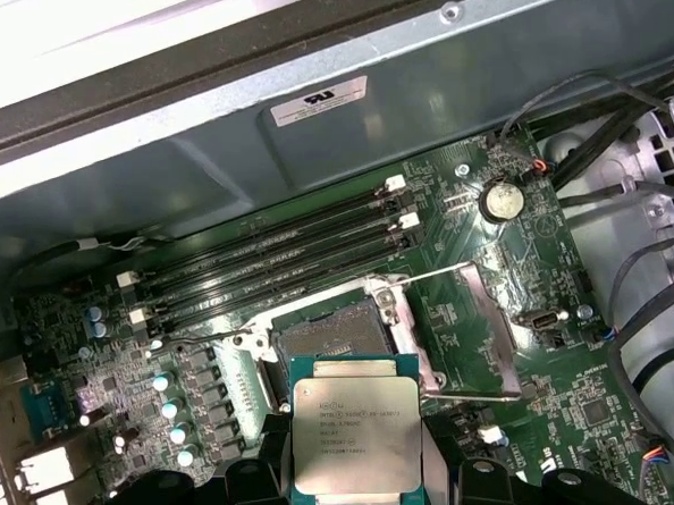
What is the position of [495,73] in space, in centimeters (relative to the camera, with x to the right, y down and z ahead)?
(5.8, -6.5, 16.4)

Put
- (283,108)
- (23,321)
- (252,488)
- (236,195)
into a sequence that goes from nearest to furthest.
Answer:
(252,488) → (283,108) → (236,195) → (23,321)

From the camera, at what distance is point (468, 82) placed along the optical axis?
16.3cm

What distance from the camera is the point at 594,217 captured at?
10.24 inches

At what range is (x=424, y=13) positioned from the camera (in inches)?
3.90

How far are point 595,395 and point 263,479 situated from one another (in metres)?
0.209

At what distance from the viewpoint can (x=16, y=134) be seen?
0.319 feet

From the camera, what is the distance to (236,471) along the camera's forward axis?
4.22 inches

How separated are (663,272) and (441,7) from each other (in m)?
0.237

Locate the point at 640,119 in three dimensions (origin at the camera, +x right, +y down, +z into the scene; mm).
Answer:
(171, -75, 253)

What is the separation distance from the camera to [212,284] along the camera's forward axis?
24.4 cm

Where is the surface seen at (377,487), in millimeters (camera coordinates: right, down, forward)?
(13, 78, 147)

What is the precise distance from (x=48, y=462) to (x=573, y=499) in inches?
8.99

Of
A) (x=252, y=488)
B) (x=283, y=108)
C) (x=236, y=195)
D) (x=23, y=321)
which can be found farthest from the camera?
(x=23, y=321)

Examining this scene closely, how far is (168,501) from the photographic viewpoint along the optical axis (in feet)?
0.301

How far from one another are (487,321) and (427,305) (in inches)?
1.32

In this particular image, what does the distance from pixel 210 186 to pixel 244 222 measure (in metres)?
0.068

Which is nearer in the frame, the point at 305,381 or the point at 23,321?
the point at 305,381

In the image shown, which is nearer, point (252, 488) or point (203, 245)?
point (252, 488)

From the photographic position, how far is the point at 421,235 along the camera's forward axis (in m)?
0.240

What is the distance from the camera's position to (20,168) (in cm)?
9.8

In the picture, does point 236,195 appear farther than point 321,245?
No

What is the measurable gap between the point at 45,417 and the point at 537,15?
0.281 meters
